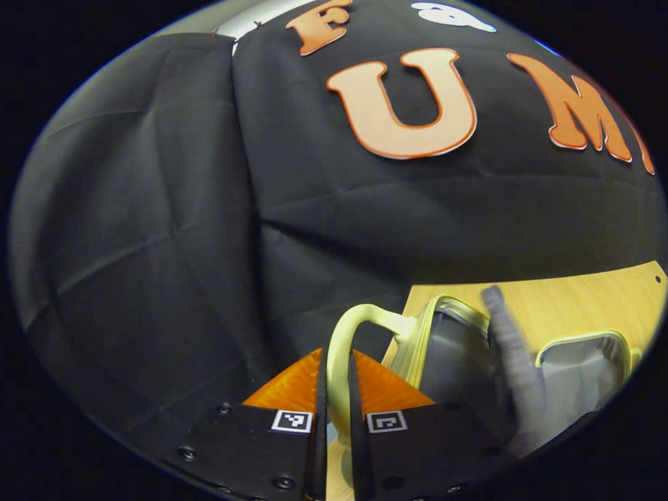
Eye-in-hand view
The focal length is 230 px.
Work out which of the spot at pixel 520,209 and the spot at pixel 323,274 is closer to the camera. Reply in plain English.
Looks like the spot at pixel 520,209.
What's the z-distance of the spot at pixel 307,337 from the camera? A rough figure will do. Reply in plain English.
Its depth is about 655 mm.
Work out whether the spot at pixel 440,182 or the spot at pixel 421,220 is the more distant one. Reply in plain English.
It's the spot at pixel 421,220.
